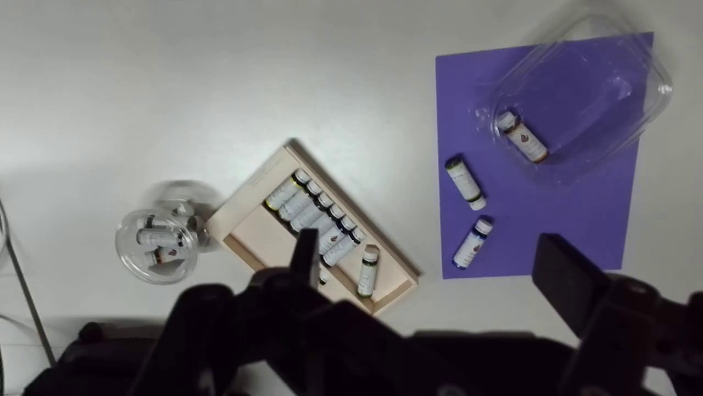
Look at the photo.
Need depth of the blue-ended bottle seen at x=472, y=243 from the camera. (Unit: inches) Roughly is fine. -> about 23 in
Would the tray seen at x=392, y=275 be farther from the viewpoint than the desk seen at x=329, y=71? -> yes
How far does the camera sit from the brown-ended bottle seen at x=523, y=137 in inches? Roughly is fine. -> about 21 in
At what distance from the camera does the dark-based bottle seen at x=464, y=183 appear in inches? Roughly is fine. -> about 22 in
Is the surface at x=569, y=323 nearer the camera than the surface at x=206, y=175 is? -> yes
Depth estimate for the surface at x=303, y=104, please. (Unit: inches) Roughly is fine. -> about 22 in
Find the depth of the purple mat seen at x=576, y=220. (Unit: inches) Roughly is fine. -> about 23 in
